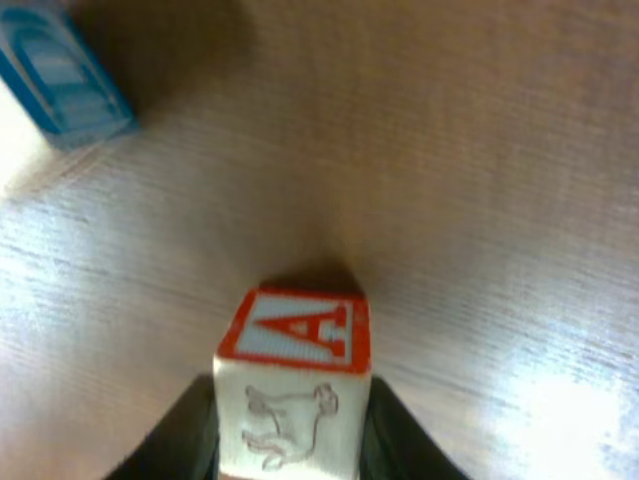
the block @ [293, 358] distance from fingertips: 20 millimeters
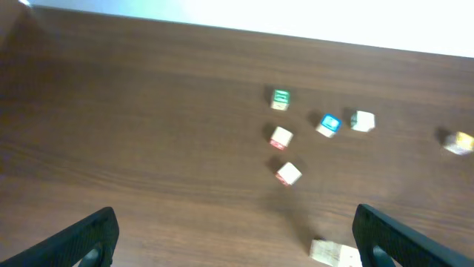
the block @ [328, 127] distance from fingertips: 428 millimeters
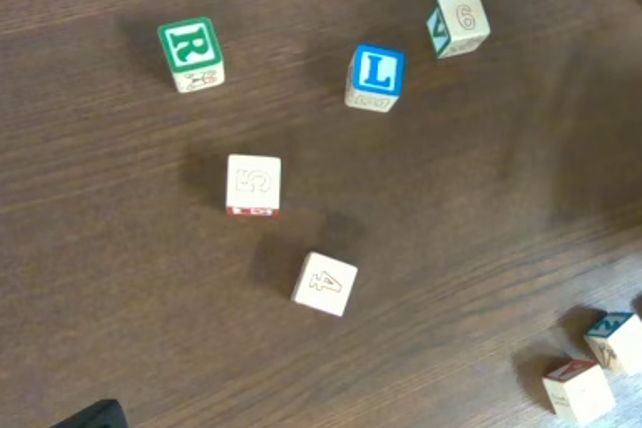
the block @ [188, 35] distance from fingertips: 294 millimeters
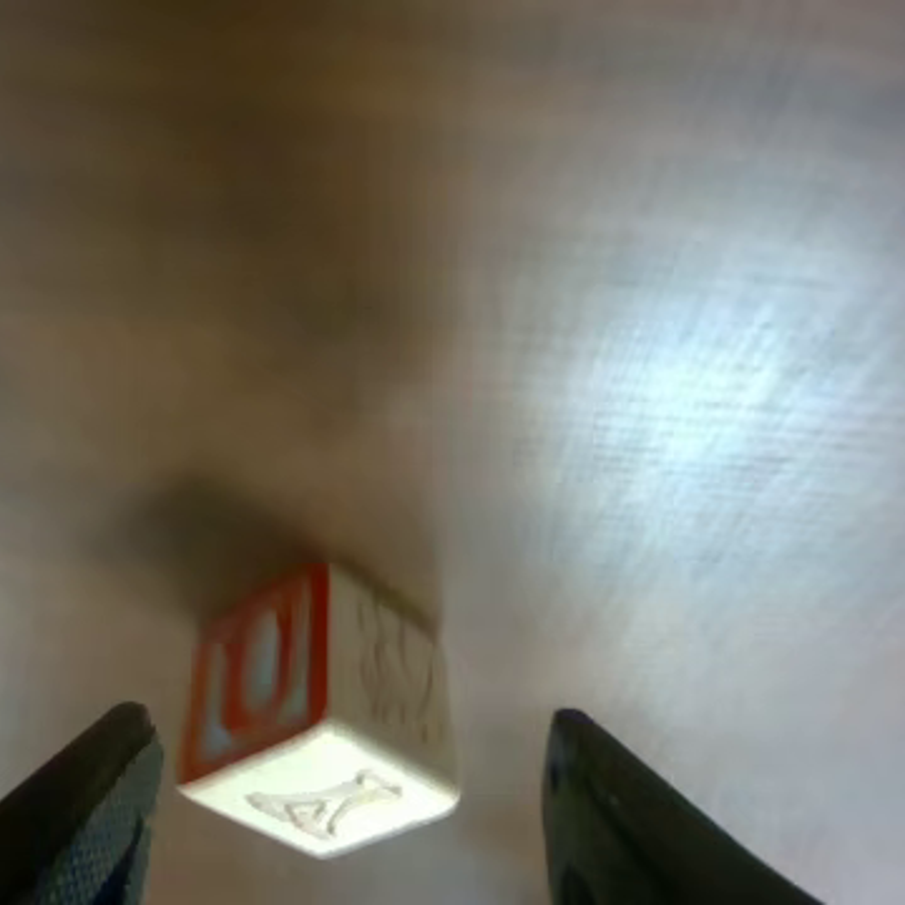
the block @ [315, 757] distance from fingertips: 11 millimeters
